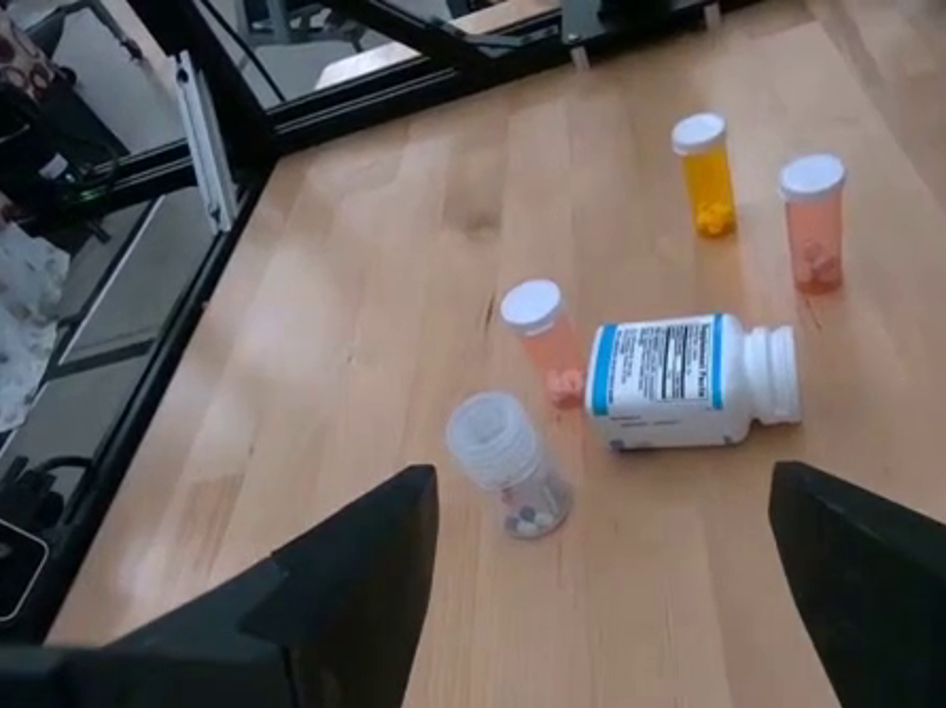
Between the small orange bottle near <698, 130> and the pink bottle near <529, 308>, which would max() with key set to pixel x return, the pink bottle near <529, 308> or the small orange bottle near <698, 130>?
(A) the small orange bottle (B) the pink bottle
(A)
The small orange bottle near <698, 130> is not as close as the pink bottle near <529, 308> to which side edge of the photo, left or right?
(A) left (B) right
(A)
Should an alarm that triggers when the white bottle near <690, 378> is left of the gripper in the camera view stay silent?
(A) yes (B) no
(A)
